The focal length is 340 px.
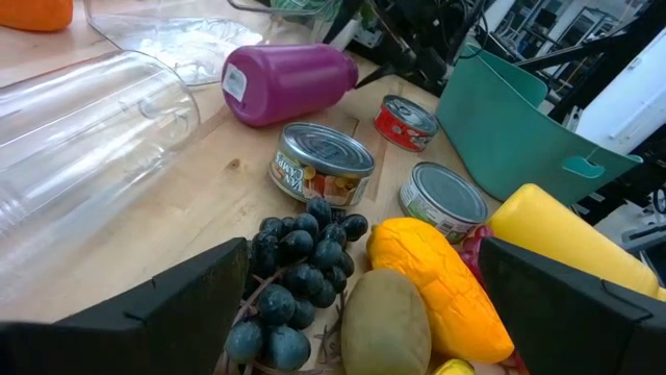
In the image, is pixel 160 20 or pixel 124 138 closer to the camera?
pixel 124 138

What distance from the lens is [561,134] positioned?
14.88 inches

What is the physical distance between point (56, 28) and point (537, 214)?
0.475 metres

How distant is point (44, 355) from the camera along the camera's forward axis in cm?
4.0

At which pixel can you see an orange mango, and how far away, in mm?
(442, 282), 210 mm

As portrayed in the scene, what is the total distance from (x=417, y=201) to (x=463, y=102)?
0.265 metres

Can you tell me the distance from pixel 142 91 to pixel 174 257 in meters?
0.176

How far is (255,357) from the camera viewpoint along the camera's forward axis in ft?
0.493

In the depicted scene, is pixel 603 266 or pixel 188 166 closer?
pixel 188 166

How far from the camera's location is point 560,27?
275.5cm

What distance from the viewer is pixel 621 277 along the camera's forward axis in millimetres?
279

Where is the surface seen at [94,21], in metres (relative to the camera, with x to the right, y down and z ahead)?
(-0.253, -0.178, 0.348)

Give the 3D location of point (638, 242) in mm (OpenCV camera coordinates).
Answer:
(1454, 244, 1603)

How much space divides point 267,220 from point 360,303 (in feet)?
0.250

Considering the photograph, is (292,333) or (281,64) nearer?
(292,333)

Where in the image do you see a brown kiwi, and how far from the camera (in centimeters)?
(385,323), 17.3 centimeters

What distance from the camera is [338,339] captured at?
0.657 feet

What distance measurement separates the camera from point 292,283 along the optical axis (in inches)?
7.02

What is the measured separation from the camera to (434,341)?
21.0 centimetres
